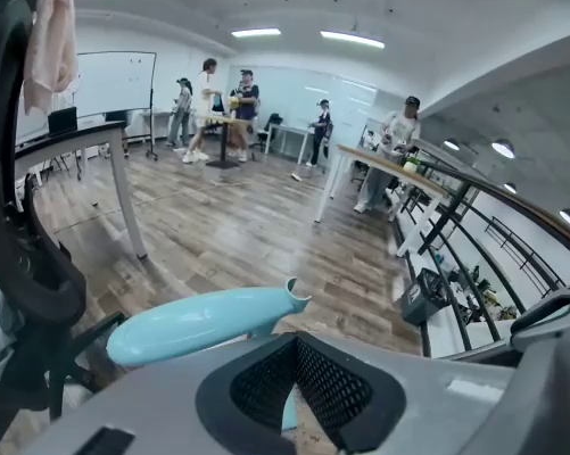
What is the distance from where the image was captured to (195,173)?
2173mm

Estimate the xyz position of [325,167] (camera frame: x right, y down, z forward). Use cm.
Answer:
(102.4, -153.6, 423.0)

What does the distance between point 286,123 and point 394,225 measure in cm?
399.6

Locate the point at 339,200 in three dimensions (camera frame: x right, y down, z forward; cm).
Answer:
(78.4, -39.6, 241.3)

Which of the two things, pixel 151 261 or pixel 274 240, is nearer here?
pixel 151 261

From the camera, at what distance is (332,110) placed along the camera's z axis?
391.3 centimetres

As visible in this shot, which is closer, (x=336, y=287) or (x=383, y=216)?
(x=336, y=287)

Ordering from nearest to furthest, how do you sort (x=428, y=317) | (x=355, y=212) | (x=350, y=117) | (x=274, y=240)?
(x=428, y=317) → (x=274, y=240) → (x=355, y=212) → (x=350, y=117)

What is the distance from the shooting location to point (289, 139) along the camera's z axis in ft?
15.135

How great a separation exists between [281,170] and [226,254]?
7.826 ft

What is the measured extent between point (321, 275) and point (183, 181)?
1889 millimetres

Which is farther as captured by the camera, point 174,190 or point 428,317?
point 174,190

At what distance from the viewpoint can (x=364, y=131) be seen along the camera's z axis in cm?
387.6

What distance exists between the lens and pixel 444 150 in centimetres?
461.1

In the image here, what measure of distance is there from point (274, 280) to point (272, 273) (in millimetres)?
53

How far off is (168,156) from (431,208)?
12.503 feet

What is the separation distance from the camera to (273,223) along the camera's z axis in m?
1.510

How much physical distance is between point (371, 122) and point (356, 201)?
8.846 ft

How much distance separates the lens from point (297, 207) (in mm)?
1888

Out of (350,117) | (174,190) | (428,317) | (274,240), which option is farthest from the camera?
(350,117)

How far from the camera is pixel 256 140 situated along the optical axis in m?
4.652

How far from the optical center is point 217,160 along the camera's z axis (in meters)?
2.810

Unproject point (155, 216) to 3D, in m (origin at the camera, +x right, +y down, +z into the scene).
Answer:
(-1.065, -0.109, 1.248)
